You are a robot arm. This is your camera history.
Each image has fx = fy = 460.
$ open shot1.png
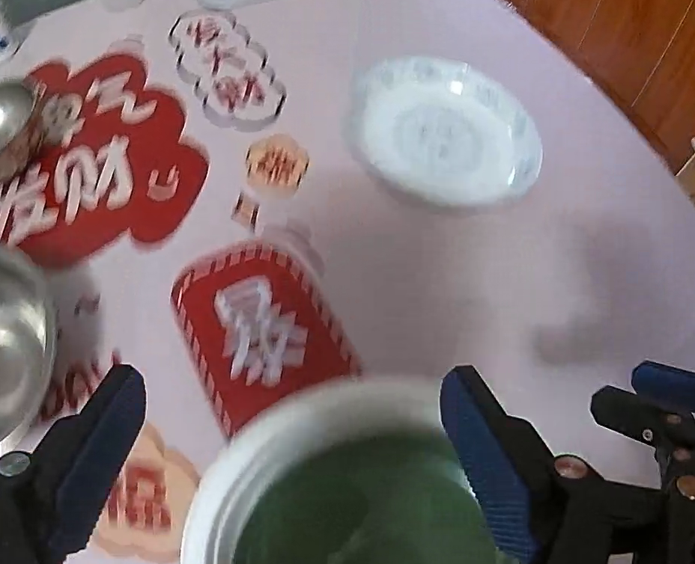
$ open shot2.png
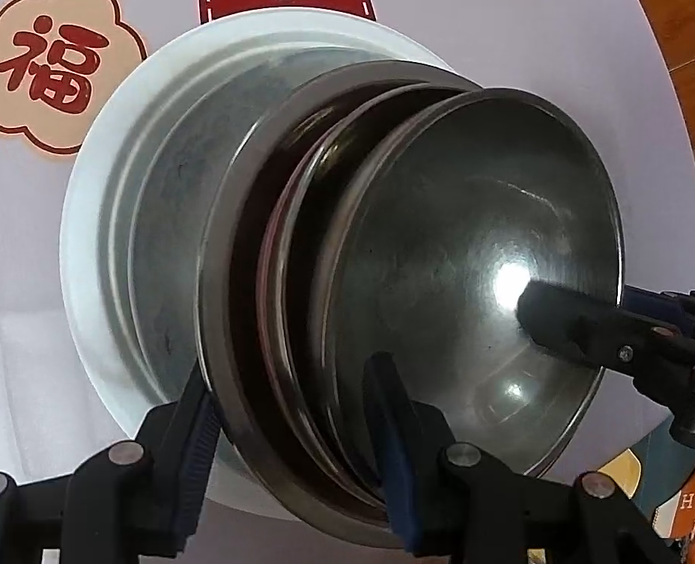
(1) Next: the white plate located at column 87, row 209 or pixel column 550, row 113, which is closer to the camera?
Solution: Pixel column 550, row 113.
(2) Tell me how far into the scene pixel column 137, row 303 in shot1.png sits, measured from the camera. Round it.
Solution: 30 cm from the camera.
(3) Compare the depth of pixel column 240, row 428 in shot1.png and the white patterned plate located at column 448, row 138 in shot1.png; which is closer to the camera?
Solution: It looks like pixel column 240, row 428 in shot1.png is nearer.
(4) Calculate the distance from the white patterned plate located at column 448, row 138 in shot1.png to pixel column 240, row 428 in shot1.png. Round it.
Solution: I get 29 cm.
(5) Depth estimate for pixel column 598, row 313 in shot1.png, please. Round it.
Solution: About 34 cm from the camera.
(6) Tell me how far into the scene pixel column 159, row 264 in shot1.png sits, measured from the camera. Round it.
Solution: Maybe 31 cm.
